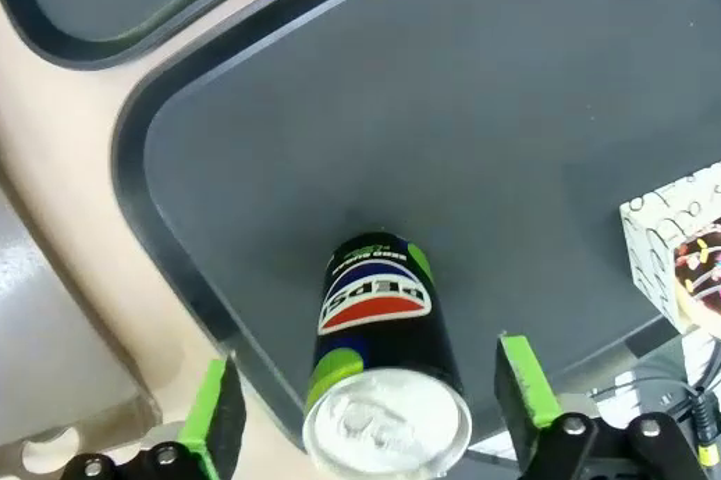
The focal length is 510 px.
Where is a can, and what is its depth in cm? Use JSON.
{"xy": [389, 416], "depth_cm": 14.2}
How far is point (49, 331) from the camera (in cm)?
27.6
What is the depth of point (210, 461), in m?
0.109
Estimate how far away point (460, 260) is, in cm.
24.7
